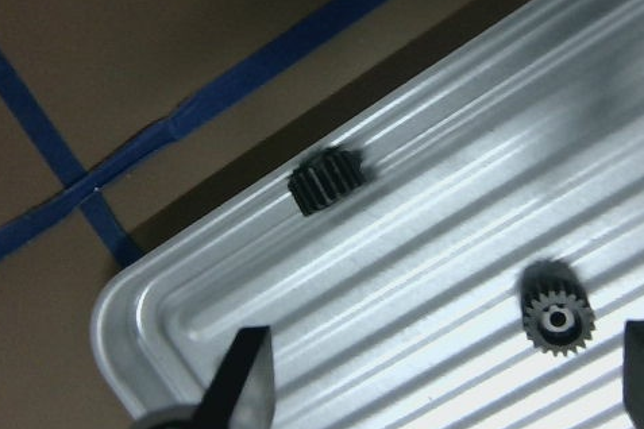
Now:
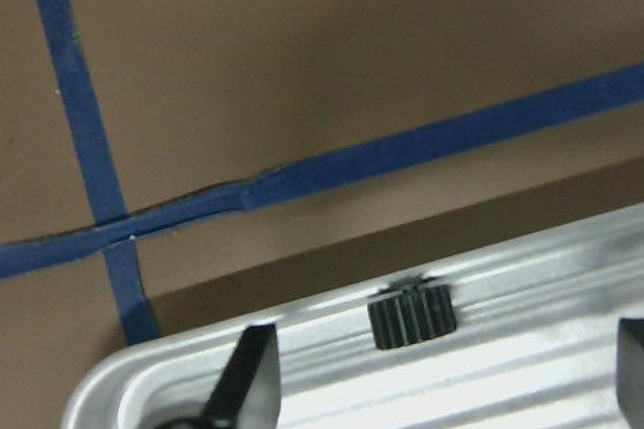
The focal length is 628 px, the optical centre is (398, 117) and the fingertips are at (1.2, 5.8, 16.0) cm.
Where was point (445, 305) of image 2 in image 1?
[353, 165]
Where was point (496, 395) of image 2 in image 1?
[423, 225]
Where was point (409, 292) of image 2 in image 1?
[320, 163]
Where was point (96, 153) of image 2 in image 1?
[43, 130]
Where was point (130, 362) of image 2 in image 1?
[127, 282]
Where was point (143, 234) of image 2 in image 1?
[104, 183]
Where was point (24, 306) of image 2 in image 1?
[36, 268]
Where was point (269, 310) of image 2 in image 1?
[216, 212]
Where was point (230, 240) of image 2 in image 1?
[173, 167]
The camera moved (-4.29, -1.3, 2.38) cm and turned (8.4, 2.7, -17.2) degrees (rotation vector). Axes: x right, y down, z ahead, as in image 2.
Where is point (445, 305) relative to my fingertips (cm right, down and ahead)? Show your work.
In image 1: (353, 165)
Lens distortion: small
Without the rotation = (353, 165) rotated by (-8.4, -2.7, 17.2) degrees = (296, 238)
Shift in x = 296 − 445 = -149 px
Pixels from centre = 296 − 398 = -102 px
Depth = (focal length × move right − pixels from centre × move ahead) / shift = (628 × (-4.29) − (-102) × 2.38) / (-149) = (-2694.12 − (-242.76)) / (-149) = -2451.36 / (-149) = 16.5 cm
Right of the camera = (x − centre x) × depth / focal length = (445 − 398) × 16.5 / 628 = 1.2 cm
Down from the camera = (y − centre y) × depth / focal length = (305 − 117) × 16.5 / 628 = 4.9 cm
Offset = (right, down, depth) − fingertips = (1.2, 4.9, 16.5) − (1.2, 5.8, 16.0) = (0.0, -0.9, 0.5) cm
Would closing now pinch that exact spot? yes
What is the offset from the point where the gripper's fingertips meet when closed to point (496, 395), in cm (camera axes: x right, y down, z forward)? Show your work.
In image 1: (423, 225)
Lens distortion: small
Without the rotation = (423, 225) rotated by (-8.4, -2.7, 17.2) degrees = (346, 320)
Shift in x = 346 − 496 = -150 px
Pixels from centre = 346 − 398 = -52 px
Depth = (focal length × move right − pixels from centre × move ahead) / shift = (628 × (-4.29) − (-52) × 2.38) / (-150) = (-2694.12 − (-123.76)) / (-150) = -2570.36 / (-150) = 17.1 cm
Right of the camera = (x − centre x) × depth / focal length = (496 − 398) × 17.1 / 628 = 2.7 cm
Down from the camera = (y − centre y) × depth / focal length = (395 − 117) × 17.1 / 628 = 7.6 cm
Offset = (right, down, depth) − fingertips = (2.7, 7.6, 17.1) − (1.2, 5.8, 16.0) = (1.5, 1.8, 1.1) cm
Would closing now pinch that exact spot? no
